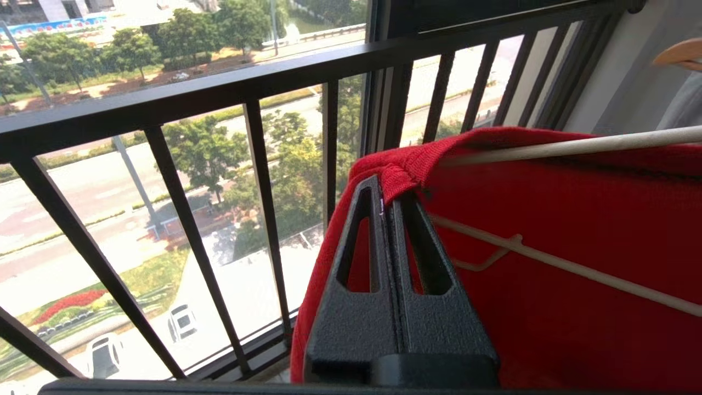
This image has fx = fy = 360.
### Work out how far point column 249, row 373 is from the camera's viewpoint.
1143 mm

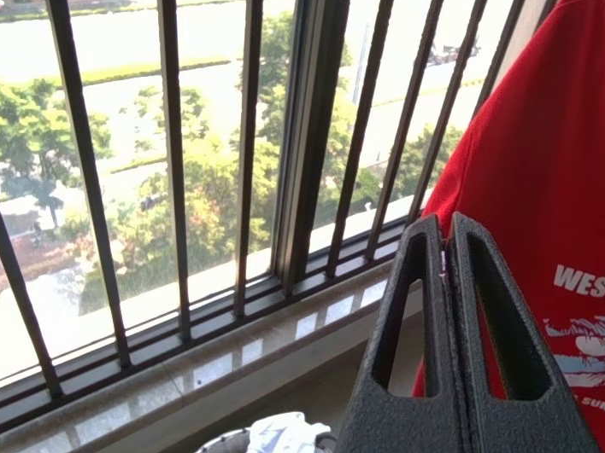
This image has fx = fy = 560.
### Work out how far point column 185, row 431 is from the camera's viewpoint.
1411 mm

